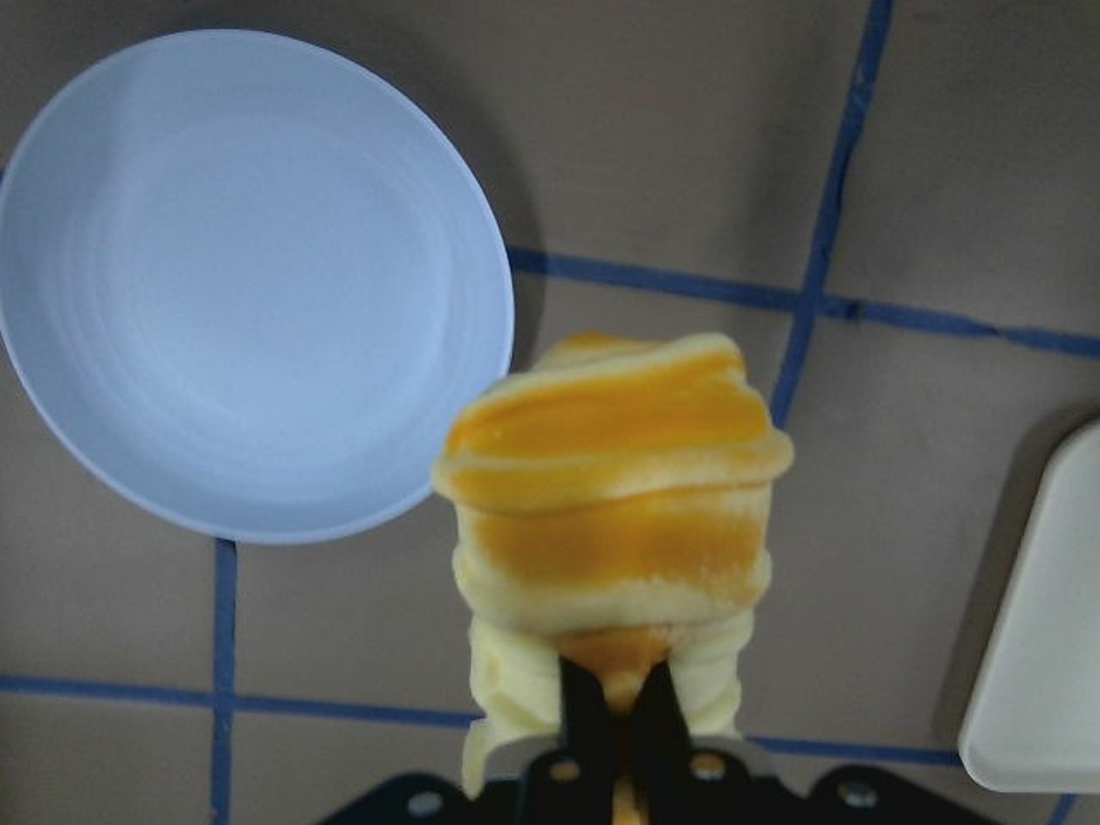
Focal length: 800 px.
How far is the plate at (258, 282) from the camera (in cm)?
32.3
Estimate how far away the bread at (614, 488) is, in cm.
14.4
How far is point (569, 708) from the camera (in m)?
0.134
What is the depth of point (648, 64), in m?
0.317
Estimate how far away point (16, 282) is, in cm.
30.5
